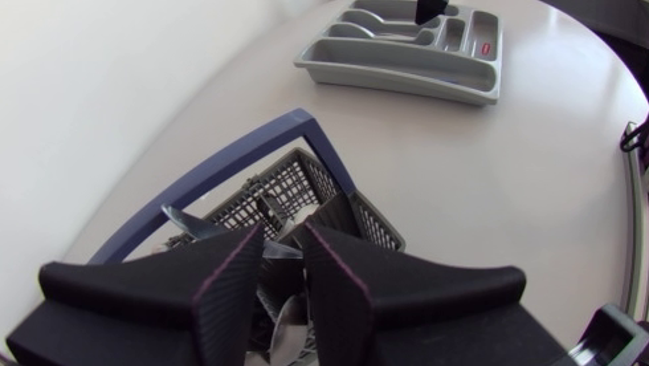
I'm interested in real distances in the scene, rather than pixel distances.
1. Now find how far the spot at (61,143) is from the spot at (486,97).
around 76.6 cm
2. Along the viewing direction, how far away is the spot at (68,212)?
around 47.7 cm
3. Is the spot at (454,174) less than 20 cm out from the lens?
nope
